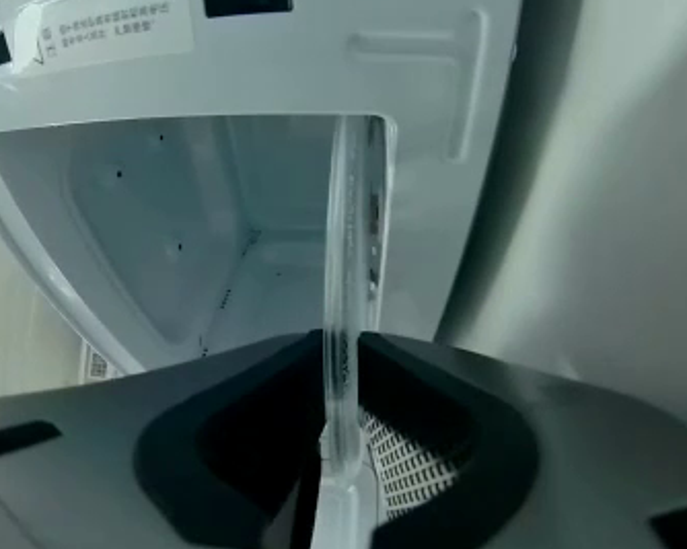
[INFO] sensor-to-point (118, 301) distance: 19.8 cm
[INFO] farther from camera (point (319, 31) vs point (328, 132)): Point (328, 132)
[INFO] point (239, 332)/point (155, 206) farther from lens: Point (239, 332)
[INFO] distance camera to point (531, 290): 9.7 cm
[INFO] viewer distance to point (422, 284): 12.0 cm
